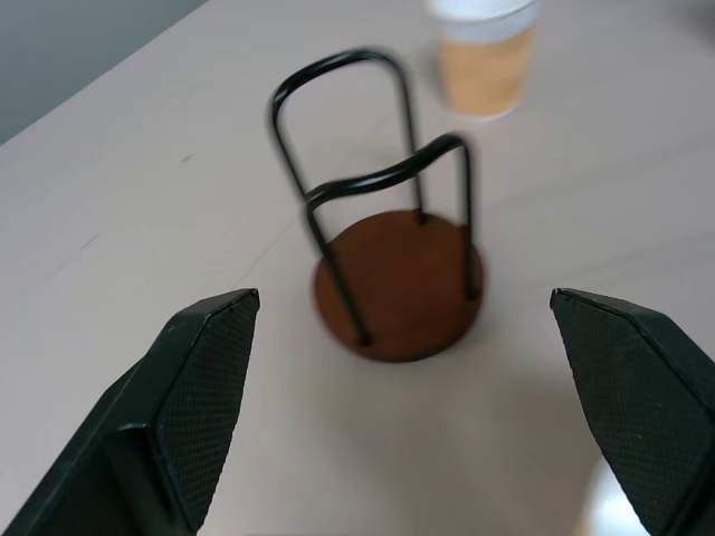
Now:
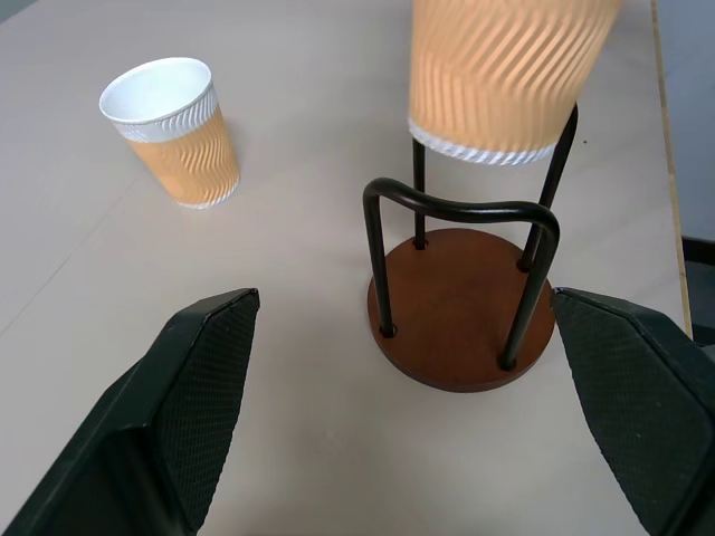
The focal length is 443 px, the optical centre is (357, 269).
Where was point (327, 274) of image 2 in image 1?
[638, 193]
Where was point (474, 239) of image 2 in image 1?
out of view
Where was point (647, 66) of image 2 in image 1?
out of view
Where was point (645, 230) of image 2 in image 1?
out of view
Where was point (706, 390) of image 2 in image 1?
on the gripper
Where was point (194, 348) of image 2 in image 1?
on the gripper
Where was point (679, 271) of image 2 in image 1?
out of view
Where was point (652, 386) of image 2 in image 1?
on the gripper
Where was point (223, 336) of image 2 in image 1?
on the gripper
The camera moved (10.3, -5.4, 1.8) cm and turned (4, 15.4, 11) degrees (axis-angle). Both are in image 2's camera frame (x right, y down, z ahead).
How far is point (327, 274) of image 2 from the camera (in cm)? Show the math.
Match in image 1: (638, 193)
Lens distortion: small
Without the rotation = (638, 193) rotated by (-4, -15.4, -11) degrees = (477, 196)
Parallax in x = 477 - 327 = 150 px
Pixels from centre = 477 - 357 = 120 px
Depth = (focal length * move right - pixels from centre * move ahead) / parallax = (443 * 10.3 - 120 * 1.8) / 150 = (4562.9 - 216) / 150 = 4346.9 / 150 = 29.0 cm
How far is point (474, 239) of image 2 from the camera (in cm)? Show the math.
Match in image 1: out of view, so can't triangulate
Estimated depth ~ 27.6 cm
